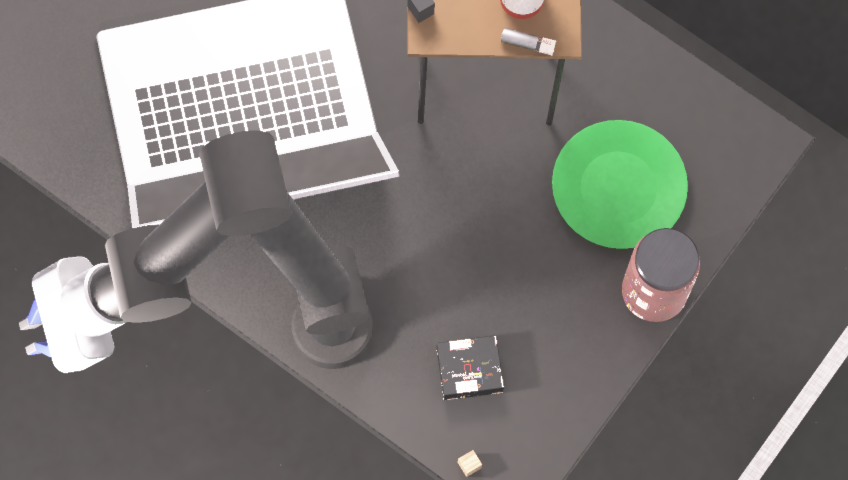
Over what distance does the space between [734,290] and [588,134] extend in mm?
807

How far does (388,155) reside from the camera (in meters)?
3.062

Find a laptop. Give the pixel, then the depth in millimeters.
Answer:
[239,88], 3193 millimeters

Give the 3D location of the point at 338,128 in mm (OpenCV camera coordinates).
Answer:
(-112, -146, 3180)

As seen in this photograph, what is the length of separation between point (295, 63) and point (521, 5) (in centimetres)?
40.8

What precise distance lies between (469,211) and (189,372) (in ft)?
2.764

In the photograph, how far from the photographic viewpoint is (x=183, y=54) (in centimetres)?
320.7

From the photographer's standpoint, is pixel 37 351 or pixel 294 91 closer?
pixel 37 351

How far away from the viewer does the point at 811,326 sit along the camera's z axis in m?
3.887

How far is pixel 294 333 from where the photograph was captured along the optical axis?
3074mm

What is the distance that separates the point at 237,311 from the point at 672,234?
56.7 cm

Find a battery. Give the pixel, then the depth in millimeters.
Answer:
[528, 41], 2931 millimeters

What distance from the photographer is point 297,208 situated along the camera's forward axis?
2.608m

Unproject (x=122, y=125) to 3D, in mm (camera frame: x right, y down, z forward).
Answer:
(-394, -150, 3175)

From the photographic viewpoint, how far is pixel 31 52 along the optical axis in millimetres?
3216

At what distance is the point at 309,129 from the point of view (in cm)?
317.8

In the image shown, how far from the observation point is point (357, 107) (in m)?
3.190

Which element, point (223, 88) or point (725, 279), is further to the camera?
point (725, 279)

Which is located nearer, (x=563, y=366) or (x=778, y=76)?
(x=563, y=366)
